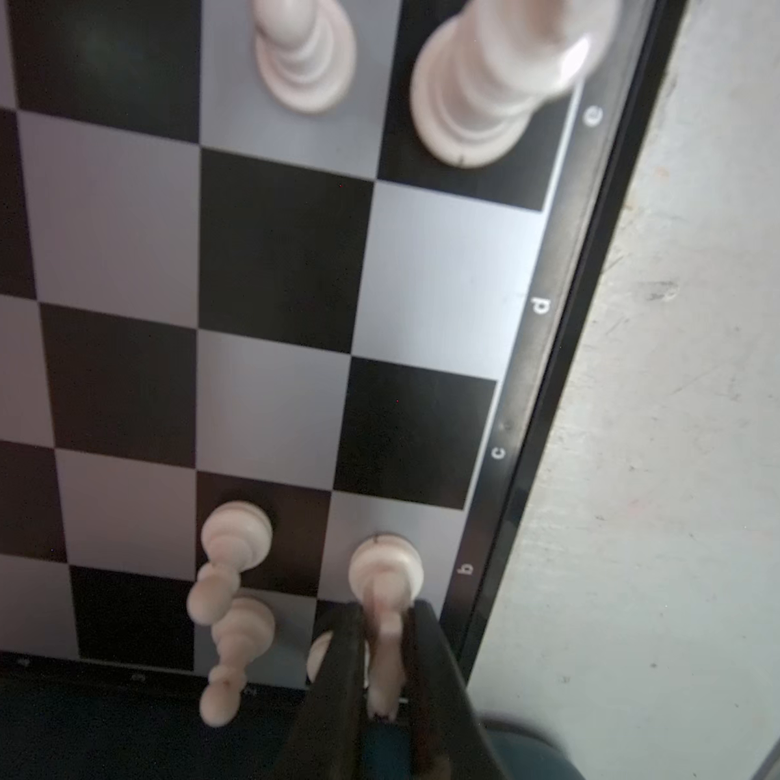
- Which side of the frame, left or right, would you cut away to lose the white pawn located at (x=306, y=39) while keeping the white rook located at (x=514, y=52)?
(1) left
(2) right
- (1)
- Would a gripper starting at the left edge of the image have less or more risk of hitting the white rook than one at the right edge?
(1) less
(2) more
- (1)
